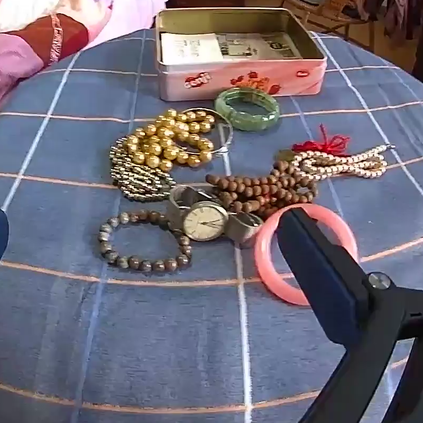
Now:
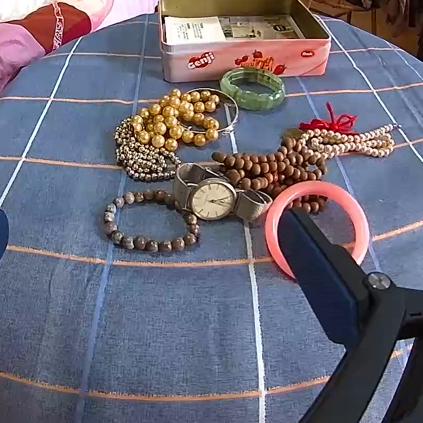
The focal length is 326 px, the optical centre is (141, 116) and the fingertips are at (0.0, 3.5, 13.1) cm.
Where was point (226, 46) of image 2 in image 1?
[222, 66]
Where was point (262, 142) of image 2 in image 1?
[255, 164]
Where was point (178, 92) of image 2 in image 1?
[174, 112]
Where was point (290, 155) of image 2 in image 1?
[282, 177]
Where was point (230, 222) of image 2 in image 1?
[221, 244]
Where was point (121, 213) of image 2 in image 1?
[115, 233]
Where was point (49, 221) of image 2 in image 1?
[46, 239]
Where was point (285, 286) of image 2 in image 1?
[273, 306]
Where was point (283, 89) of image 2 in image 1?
[277, 110]
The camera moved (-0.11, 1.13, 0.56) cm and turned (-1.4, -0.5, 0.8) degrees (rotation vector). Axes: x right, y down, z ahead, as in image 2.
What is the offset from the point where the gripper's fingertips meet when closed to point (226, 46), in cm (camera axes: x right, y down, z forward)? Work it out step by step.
Same point in image 1: (222, 66)
Lens distortion: too large to triangulate
Estimated depth ~ 32.9 cm
Right of the camera ~ 8.9 cm
Down from the camera ~ -7.4 cm
Offset = (right, down, depth) - fingertips = (8.9, -7.4, 32.9) - (0.0, 3.5, 13.1) = (8.9, -10.9, 19.8) cm
Between the fingers? no
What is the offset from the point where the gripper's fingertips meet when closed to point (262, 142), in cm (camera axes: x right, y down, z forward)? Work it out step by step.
Same point in image 1: (255, 164)
Lens distortion: too large to triangulate
Estimated depth ~ 27.3 cm
Right of the camera ~ 10.6 cm
Down from the camera ~ 2.3 cm
Offset = (right, down, depth) - fingertips = (10.6, 2.3, 27.3) - (0.0, 3.5, 13.1) = (10.6, -1.2, 14.2) cm
Between the fingers? no
